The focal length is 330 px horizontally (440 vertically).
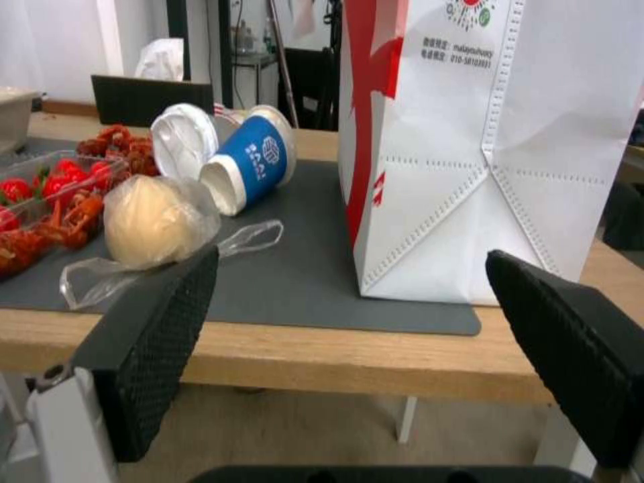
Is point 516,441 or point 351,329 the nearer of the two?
point 351,329

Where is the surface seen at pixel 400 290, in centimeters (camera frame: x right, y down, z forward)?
(6.7, 3.1, 28.2)

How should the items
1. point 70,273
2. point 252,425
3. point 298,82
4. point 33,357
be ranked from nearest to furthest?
point 33,357 < point 70,273 < point 252,425 < point 298,82

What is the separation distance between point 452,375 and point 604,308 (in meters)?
0.16

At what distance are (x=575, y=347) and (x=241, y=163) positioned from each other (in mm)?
361

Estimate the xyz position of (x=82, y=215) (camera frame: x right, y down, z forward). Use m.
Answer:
(-0.239, -0.021, 0.318)

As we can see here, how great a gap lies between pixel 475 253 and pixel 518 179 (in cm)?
5.5

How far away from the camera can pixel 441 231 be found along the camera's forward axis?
26.9cm

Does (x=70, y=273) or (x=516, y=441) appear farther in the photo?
(x=516, y=441)

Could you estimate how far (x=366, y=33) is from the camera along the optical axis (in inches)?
10.49

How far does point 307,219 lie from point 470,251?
200 mm

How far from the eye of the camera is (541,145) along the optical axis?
249mm

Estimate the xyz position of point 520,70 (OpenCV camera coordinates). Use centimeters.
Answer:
(14.4, -9.5, 23.5)

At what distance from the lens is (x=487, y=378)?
23.0 centimetres

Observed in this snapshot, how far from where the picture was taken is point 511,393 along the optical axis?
0.23m

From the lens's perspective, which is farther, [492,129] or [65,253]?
[65,253]

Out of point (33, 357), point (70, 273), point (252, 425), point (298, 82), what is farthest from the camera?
point (298, 82)

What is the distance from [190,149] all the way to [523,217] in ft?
1.23

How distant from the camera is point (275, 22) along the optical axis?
8.230 feet

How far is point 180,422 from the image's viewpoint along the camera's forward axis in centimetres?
107.7

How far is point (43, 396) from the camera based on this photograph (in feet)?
0.20

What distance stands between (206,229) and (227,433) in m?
0.90

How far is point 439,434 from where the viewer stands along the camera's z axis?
1.12 meters
